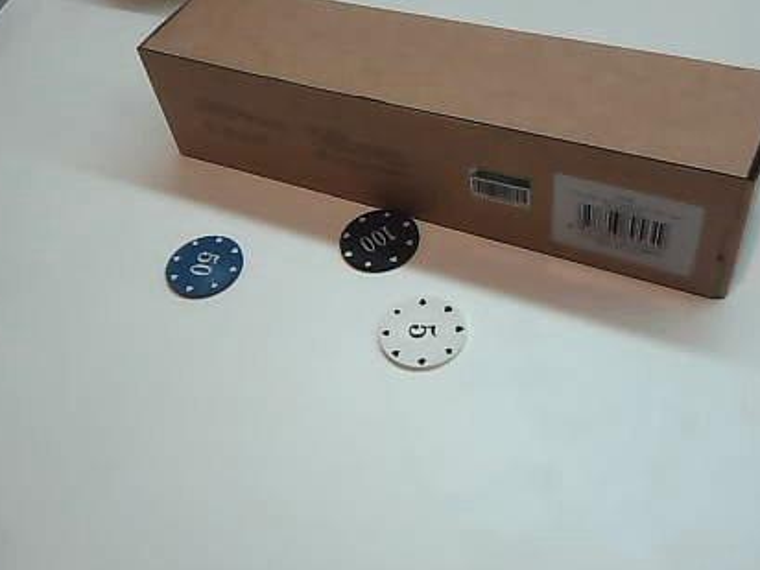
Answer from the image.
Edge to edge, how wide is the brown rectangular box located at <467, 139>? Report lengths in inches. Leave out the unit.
3.5
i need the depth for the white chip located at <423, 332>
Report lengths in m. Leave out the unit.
0.365
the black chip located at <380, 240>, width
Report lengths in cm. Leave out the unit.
3.9
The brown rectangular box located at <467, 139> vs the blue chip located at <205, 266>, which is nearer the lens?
brown rectangular box
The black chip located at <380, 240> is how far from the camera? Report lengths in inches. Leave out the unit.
15.9
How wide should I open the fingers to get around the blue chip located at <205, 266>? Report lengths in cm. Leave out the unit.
3.9
